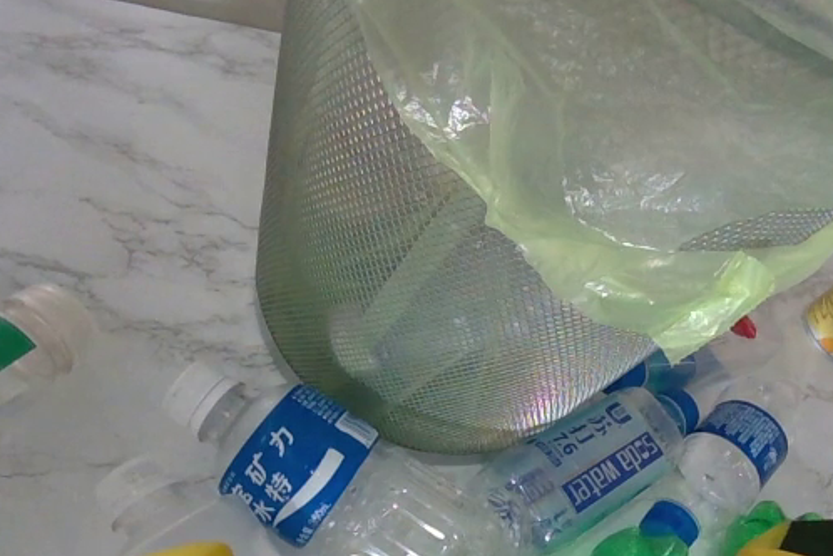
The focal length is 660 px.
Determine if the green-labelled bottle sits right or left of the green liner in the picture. left
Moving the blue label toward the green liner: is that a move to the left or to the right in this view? right
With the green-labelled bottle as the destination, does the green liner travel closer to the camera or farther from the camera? farther
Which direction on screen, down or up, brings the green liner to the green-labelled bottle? down
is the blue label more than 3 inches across no
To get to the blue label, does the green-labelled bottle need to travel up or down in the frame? down
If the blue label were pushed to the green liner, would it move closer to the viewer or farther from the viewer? closer
